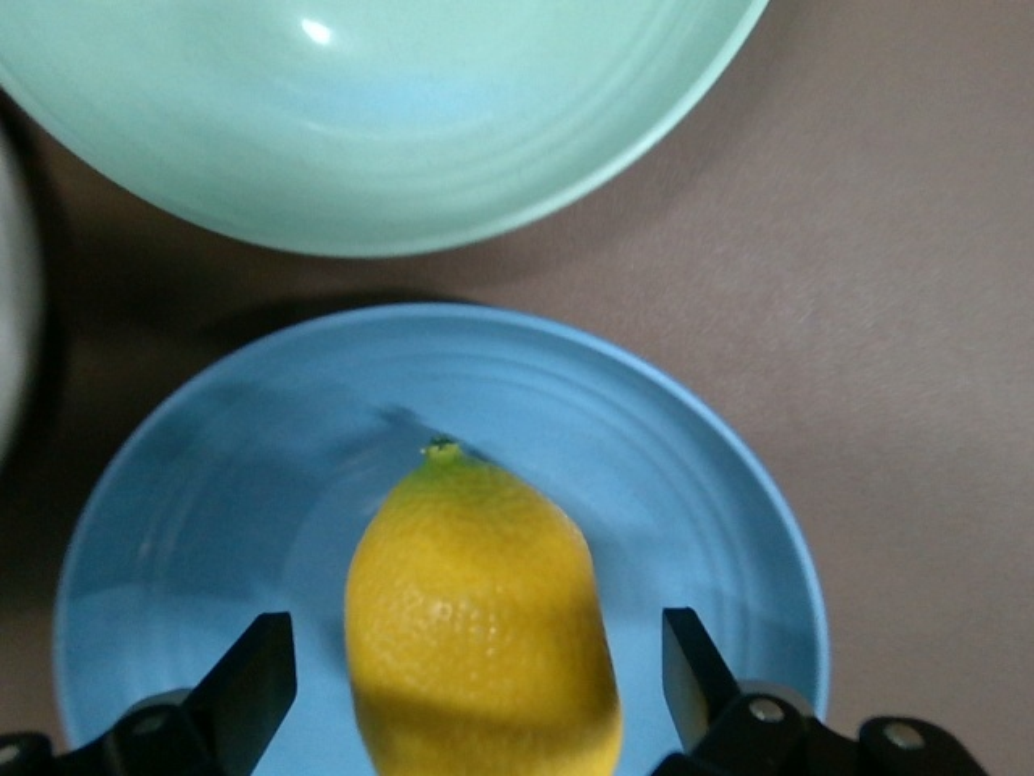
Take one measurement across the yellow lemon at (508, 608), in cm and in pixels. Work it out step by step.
True size ≈ 5.5 cm
Opposite edges: (344, 608), (600, 608)
Apparent size = 600 - 344 = 256 px
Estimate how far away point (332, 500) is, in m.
0.165
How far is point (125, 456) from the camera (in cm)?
14.1
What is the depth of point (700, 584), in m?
0.166
